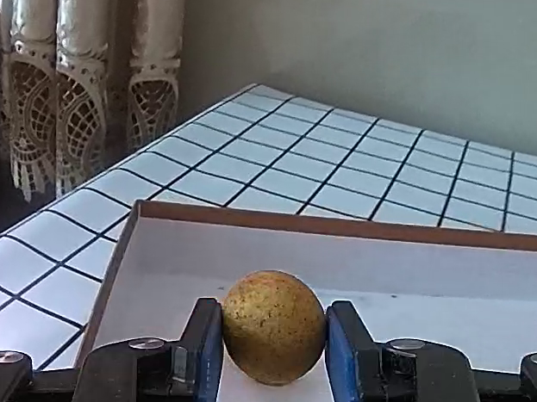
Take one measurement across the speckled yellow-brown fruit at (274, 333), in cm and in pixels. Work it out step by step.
True span ≈ 2.6 cm
Edge pixels: (270, 271), (278, 386)
Span in the image = √((278 − 270)² + (386 − 271)²) = 115 px
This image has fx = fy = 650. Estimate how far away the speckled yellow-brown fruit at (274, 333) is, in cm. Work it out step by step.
Depth = focal length × true span ÷ span in the image = 650 × 2.6 ÷ 115 = 14.7 cm
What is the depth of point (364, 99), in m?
0.681
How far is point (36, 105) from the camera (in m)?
0.660
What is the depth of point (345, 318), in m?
0.126
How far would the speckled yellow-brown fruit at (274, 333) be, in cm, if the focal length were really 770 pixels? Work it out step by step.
Depth = focal length × true span ÷ span in the image = 770 × 2.6 ÷ 115 = 17.4 cm
